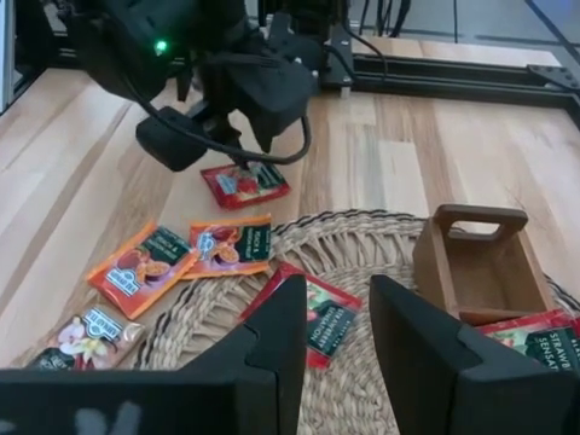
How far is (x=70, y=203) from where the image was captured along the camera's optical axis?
38.2 cm

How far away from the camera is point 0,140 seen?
0.44m

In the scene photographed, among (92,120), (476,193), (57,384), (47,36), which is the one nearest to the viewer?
(57,384)

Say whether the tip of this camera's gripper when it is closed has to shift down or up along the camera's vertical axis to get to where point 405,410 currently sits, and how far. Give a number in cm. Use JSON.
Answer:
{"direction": "down", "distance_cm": 2.0}

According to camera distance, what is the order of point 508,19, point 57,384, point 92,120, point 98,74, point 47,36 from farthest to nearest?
point 508,19, point 47,36, point 92,120, point 98,74, point 57,384

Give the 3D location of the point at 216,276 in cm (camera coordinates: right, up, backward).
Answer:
(-6.1, -4.9, -32.8)

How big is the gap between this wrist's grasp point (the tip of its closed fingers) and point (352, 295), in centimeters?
21.9

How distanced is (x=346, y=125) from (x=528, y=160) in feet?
0.72

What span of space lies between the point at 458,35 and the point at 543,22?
2.552 feet

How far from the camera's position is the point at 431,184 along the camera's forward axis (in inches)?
16.50

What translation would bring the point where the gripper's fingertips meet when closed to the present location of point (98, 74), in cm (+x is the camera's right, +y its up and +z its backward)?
(-13.7, 11.1, -14.6)

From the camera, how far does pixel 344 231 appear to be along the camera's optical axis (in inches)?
14.38

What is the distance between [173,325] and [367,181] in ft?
0.79

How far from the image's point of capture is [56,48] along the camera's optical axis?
535 millimetres

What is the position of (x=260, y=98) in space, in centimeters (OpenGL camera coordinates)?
(-2.2, 9.0, -29.7)

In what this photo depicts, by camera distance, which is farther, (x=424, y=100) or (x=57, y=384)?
(x=424, y=100)

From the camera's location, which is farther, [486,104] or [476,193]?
[486,104]

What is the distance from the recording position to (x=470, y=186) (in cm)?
41.8

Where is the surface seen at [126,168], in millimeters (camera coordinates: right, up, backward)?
(-172, 52, -418)

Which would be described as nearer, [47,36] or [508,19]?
[47,36]

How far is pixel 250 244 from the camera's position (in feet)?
1.13

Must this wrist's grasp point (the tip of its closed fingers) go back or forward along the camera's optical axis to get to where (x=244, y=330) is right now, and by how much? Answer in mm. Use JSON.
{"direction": "back", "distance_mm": 37}

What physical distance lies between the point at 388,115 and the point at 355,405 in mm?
360

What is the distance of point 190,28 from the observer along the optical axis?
0.835 feet

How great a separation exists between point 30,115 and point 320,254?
1.283 feet

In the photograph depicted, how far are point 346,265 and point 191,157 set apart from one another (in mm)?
159

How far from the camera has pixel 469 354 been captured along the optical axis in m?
0.06
